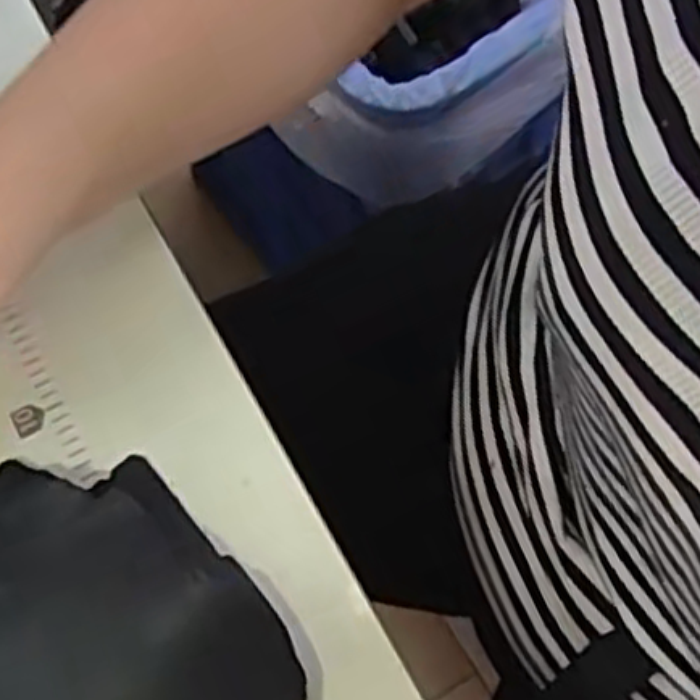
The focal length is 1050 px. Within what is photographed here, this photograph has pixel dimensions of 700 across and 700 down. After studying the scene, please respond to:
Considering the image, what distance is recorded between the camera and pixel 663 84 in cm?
23.5

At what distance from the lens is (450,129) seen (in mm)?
665

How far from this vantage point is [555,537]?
0.41 metres

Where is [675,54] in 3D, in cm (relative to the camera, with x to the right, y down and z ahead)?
(7.3, -6.6, 23.3)

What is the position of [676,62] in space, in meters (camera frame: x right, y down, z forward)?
(0.073, -0.064, 0.232)

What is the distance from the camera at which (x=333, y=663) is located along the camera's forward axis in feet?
1.14

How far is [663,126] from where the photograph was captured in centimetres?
23.3

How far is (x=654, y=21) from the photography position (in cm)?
23.9

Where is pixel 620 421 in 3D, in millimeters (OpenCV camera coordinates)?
(68, 18, 266)

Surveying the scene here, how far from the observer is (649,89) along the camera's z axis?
0.24 meters

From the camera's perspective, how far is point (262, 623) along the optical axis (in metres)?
0.35

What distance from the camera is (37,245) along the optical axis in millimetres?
326
